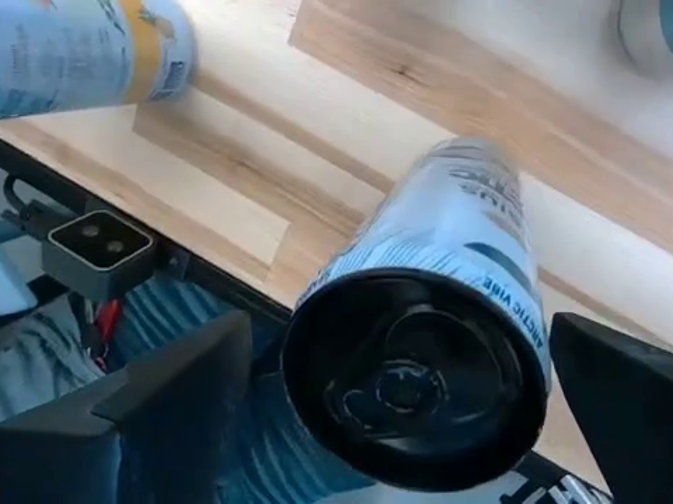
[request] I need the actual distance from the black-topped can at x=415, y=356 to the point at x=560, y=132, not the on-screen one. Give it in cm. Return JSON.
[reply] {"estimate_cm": 15}
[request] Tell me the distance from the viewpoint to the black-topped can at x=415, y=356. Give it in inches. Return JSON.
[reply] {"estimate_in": 4}
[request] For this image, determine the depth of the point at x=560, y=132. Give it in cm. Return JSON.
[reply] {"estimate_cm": 20}
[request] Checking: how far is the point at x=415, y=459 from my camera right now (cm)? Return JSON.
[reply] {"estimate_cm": 10}
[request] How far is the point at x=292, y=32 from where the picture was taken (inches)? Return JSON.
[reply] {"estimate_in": 9}
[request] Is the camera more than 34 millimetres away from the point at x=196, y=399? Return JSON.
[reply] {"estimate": true}
